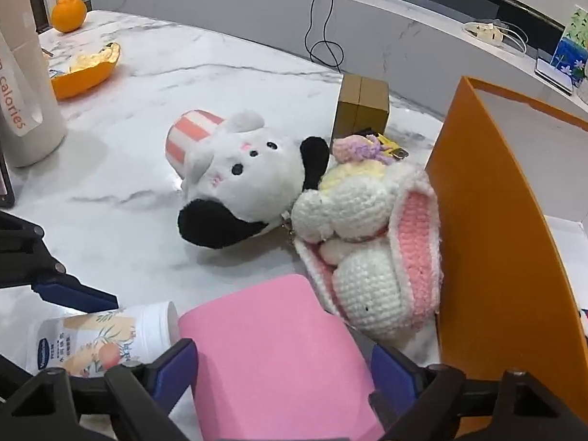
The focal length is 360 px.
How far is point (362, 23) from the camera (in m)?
1.062
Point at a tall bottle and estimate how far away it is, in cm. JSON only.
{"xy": [12, 83], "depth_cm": 20.7}
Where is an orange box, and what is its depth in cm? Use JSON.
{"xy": [499, 251], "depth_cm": 15.8}
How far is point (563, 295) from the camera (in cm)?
10.6
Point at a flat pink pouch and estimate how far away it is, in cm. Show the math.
Pixel: (272, 352)
Edges: (193, 389), (363, 356)
Size in the image = sqrt((363 - 193)**2 + (389 - 356)**2) = 173 px
Physical size ~ 6.9 cm
Depth = focal length * physical size / size in the image = 360 * 6.9 / 173 = 14.4 cm
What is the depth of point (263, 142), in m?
0.216
